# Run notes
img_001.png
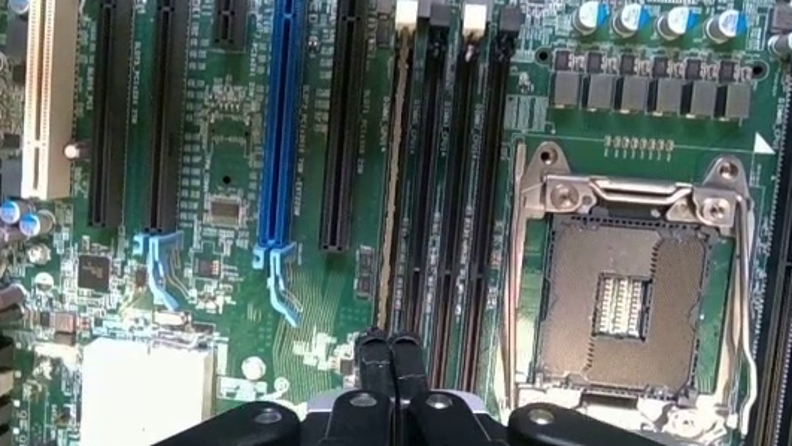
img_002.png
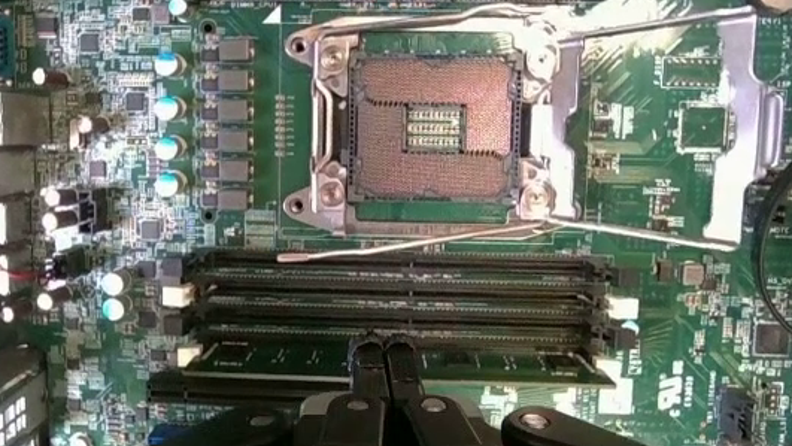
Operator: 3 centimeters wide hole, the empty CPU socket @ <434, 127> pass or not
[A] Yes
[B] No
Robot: B
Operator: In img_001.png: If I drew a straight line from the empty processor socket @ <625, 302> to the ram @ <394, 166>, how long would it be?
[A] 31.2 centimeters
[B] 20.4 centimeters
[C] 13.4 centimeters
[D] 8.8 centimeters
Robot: D
